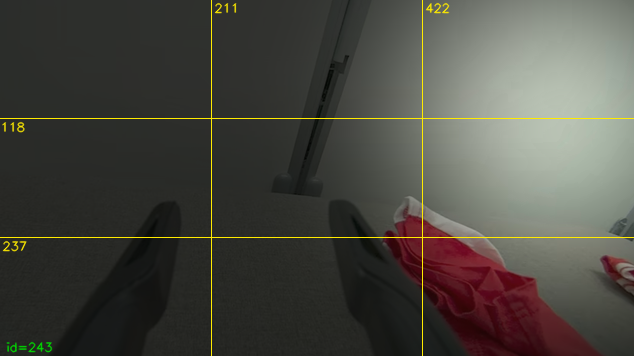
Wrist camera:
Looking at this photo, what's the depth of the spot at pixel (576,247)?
0.557 m
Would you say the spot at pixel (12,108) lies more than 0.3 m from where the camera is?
yep
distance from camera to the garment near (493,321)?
0.255 m
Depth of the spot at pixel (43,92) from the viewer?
0.607 m
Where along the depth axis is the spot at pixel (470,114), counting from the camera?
0.874 m
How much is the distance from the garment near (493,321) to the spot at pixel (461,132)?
0.698 m
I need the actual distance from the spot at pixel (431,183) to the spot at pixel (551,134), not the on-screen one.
0.306 m
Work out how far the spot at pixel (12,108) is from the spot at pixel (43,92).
0.068 m
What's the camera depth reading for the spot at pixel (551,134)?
0.960 m
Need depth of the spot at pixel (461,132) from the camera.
0.892 m
